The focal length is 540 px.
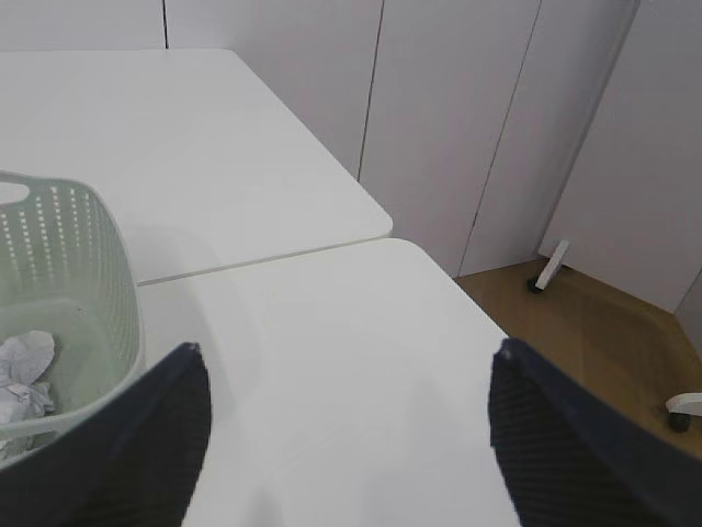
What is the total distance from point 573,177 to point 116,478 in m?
1.614

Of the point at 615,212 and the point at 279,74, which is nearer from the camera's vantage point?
the point at 279,74

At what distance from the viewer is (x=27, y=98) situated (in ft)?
2.252

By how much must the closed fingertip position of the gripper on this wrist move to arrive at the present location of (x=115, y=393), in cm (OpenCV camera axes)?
(-9.7, 3.7, 10.3)

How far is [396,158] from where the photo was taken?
128.3 centimetres

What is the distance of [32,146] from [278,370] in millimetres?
411

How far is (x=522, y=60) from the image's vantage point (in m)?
1.272

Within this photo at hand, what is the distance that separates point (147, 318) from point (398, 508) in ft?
0.721

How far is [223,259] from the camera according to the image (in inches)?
18.22

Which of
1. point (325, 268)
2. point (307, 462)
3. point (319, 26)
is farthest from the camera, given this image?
point (319, 26)

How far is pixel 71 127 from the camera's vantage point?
0.632 metres

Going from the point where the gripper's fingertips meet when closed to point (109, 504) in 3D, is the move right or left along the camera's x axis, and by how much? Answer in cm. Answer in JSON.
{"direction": "left", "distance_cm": 3.1}

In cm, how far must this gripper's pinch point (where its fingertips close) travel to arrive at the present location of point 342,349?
27.5

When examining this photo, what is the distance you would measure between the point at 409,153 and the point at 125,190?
2.790ft

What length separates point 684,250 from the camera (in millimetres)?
1384

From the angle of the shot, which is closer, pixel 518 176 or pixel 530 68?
pixel 530 68

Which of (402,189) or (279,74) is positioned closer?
(279,74)

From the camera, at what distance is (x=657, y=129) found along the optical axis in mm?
1325

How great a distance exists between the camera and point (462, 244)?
1.585 meters

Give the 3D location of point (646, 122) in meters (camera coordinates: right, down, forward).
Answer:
(0.723, -0.296, 1.339)

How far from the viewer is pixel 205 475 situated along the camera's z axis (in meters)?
0.301

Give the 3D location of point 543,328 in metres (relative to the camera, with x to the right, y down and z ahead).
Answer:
(0.520, 0.237, 1.481)

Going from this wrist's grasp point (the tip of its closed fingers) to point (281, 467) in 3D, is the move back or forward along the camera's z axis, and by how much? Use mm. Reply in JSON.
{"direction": "forward", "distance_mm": 189}

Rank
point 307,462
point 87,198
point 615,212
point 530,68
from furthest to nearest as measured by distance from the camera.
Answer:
point 615,212 → point 530,68 → point 87,198 → point 307,462

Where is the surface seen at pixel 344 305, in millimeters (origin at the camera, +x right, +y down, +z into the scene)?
(-7, 51, 431)

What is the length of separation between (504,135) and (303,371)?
116.2cm

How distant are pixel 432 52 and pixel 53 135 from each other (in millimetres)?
796
